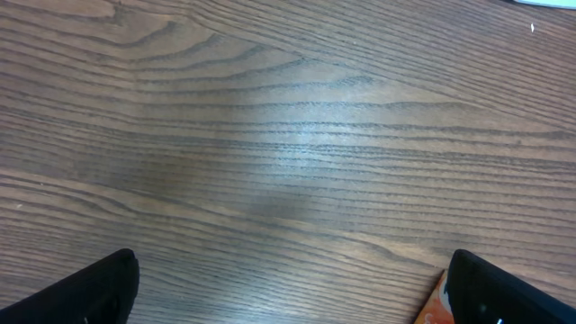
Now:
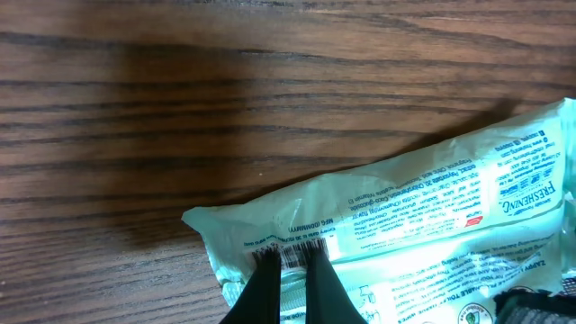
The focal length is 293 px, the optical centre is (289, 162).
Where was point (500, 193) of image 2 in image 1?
out of view
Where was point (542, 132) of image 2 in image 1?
out of view
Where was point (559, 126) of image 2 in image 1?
out of view
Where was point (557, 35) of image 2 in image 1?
out of view
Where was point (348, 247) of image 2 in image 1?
out of view
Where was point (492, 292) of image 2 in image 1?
out of view
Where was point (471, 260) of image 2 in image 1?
out of view
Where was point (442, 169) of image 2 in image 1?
out of view
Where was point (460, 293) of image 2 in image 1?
out of view
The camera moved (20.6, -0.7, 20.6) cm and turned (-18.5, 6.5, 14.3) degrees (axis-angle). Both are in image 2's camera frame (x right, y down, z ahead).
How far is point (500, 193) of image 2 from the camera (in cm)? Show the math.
In image 1: out of view, so can't triangulate
Depth by eye ≈ 9.7 cm
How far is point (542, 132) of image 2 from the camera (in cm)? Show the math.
In image 1: out of view, so can't triangulate
Depth by eye ≈ 9.6 cm
